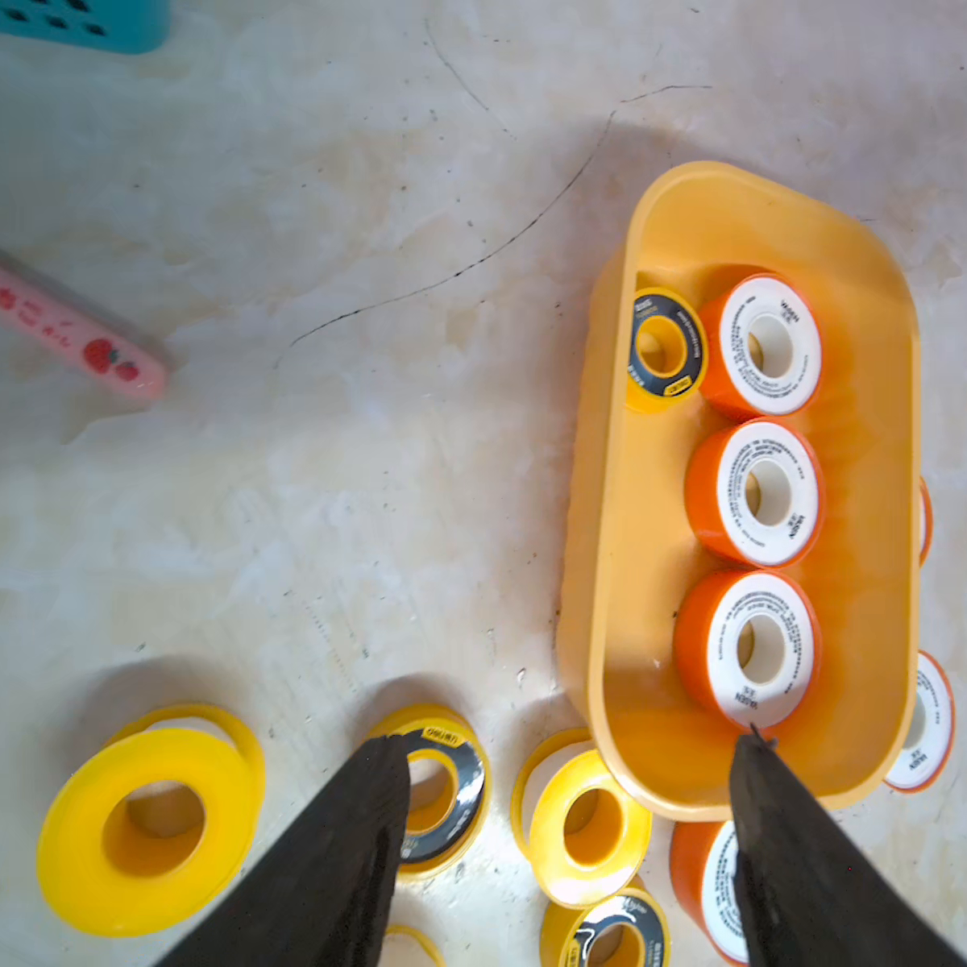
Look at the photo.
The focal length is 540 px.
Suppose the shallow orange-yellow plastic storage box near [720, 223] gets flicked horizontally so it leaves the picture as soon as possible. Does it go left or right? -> right
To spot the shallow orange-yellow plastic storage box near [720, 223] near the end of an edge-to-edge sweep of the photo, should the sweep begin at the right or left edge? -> left
